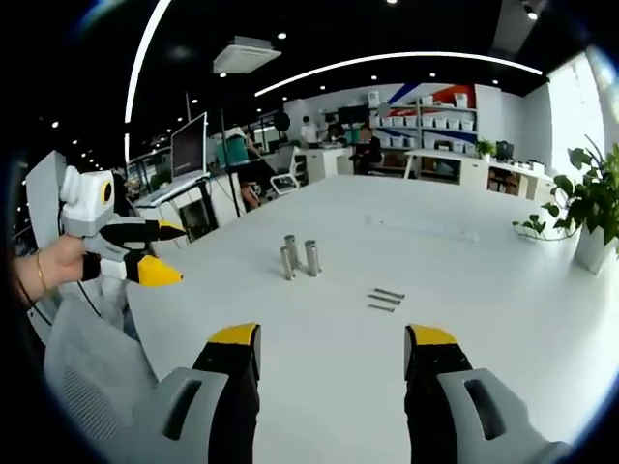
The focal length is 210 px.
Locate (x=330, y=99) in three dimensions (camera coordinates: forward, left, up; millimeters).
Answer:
(5044, -235, 3991)

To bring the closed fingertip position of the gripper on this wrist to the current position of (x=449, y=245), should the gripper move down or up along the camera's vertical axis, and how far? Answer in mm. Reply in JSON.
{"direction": "up", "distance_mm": 41}

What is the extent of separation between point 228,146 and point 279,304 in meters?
1.822

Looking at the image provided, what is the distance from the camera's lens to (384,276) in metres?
0.339

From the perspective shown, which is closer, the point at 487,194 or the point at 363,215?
the point at 363,215

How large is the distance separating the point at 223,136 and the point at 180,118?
394.4 centimetres

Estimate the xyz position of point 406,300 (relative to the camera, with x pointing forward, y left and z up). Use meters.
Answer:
(0.282, -0.128, -0.098)

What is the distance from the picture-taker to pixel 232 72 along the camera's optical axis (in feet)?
8.152

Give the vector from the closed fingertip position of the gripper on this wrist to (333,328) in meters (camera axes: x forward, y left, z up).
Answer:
(0.129, -0.011, -0.062)

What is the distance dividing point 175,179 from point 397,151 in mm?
4996

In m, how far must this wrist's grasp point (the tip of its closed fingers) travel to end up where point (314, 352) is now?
0.128

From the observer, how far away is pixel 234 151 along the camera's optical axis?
1.679 meters

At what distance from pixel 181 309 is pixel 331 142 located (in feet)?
14.463

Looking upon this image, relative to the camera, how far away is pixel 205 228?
2.300 meters

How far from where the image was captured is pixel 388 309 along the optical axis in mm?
272

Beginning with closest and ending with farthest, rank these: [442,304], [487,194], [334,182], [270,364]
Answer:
[270,364], [442,304], [487,194], [334,182]

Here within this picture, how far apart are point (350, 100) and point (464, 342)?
6067 mm

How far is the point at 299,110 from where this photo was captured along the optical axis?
5414 mm

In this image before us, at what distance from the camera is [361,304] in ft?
0.946

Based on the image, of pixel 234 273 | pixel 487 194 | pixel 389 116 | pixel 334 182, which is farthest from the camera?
pixel 389 116

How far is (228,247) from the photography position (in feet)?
1.611

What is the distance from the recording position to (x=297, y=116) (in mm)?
5499

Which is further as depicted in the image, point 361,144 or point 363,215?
point 361,144

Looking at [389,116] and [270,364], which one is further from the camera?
[389,116]

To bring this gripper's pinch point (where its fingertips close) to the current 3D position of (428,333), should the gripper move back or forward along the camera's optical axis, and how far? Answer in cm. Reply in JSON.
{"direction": "back", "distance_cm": 4.0}

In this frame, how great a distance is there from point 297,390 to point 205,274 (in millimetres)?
324

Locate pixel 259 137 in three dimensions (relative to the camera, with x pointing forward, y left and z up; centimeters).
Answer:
(545.1, 187.0, 293.1)
